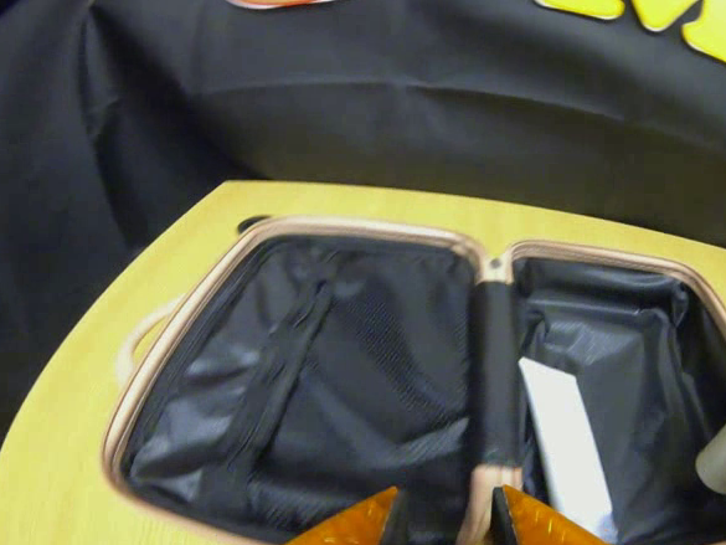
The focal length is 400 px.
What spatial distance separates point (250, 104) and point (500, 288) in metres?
0.446

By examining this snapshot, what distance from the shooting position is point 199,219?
0.487 meters

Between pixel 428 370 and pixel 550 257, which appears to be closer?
pixel 428 370

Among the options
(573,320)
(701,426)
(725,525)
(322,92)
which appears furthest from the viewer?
(322,92)

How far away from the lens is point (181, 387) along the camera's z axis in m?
0.219

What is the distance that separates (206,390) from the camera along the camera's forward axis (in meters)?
0.220

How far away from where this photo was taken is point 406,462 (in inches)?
7.08

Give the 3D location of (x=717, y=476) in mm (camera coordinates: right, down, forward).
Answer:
(205, 135, 130)

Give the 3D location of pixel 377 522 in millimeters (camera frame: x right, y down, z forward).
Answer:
(0, 83, 95)

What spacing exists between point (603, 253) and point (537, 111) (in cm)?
23.9

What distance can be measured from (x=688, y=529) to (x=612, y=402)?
0.438 ft

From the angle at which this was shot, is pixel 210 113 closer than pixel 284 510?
No

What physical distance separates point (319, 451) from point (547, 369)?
7.58 inches

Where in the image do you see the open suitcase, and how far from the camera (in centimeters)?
[317, 373], 23.5 centimeters

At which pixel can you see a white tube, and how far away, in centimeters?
(567,450), 19.7 centimeters

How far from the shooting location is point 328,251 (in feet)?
1.137

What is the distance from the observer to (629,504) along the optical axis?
169 mm

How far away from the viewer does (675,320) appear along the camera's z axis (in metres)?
0.305

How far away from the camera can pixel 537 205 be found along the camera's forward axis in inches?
20.77
